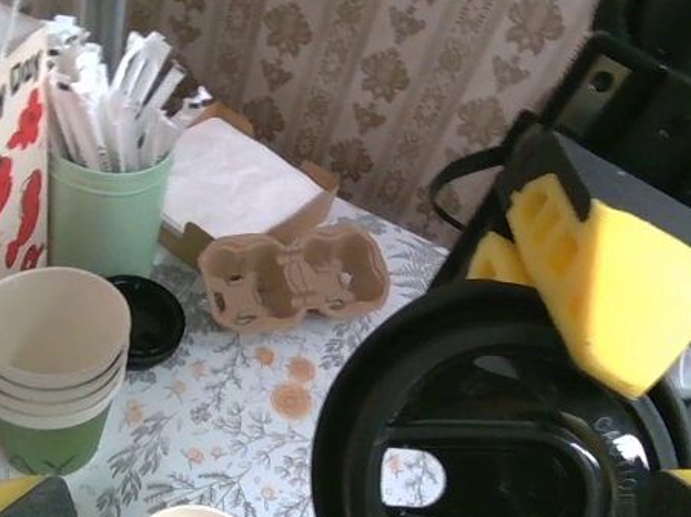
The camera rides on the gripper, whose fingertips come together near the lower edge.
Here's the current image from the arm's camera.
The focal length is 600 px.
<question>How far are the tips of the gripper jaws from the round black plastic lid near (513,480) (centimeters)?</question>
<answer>roughly 5 centimeters</answer>
